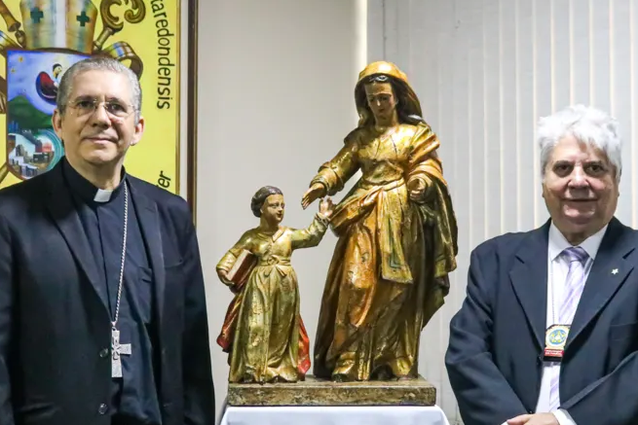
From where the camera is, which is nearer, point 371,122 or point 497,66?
point 371,122

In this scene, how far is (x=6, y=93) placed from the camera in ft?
12.1

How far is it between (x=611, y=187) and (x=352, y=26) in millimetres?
2227

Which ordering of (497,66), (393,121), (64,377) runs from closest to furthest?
1. (64,377)
2. (393,121)
3. (497,66)

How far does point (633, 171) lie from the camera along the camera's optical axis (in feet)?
11.5

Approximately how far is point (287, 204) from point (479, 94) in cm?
84

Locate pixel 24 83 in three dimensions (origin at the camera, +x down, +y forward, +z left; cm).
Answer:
(-44, 372, 100)

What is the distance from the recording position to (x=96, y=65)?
2.23 metres

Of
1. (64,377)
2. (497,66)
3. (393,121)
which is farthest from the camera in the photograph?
(497,66)

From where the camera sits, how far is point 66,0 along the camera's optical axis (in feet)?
12.5

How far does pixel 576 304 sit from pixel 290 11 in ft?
7.47

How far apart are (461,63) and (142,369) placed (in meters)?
2.20

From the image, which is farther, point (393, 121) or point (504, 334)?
point (393, 121)

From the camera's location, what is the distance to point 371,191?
276cm

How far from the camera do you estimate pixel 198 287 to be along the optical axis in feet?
7.89

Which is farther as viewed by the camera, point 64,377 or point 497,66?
point 497,66

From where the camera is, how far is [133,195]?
2.33 metres

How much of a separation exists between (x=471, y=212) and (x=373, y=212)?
1.30 meters

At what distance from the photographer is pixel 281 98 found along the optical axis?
4257mm

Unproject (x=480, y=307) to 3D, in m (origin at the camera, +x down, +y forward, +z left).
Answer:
(0.21, 2.44, -0.36)

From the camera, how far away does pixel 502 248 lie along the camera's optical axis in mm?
2483

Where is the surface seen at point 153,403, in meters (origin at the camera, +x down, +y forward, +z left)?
(0.39, 2.22, 0.34)

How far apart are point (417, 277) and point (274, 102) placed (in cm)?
166
